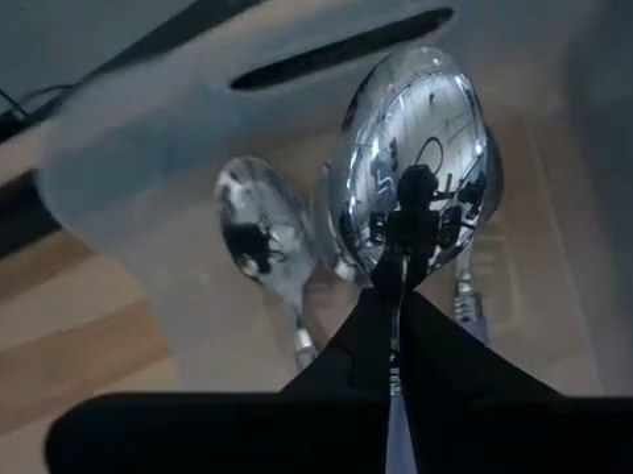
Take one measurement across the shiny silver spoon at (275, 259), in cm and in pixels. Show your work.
Physical span: about 2.6 cm
Edges: (245, 275), (311, 242)
Span in the image = sqrt((311 - 245)^2 + (275 - 242)^2) = 74 px
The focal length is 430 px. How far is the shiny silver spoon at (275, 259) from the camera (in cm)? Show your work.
Depth = focal length * physical span / span in the image = 430 * 2.6 / 74 = 15.1 cm
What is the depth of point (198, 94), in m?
0.156
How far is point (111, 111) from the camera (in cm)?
15.8
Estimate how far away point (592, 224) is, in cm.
16.0
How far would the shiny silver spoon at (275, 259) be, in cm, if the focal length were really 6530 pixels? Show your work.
Depth = focal length * physical span / span in the image = 6530 * 2.6 / 74 = 229.4 cm
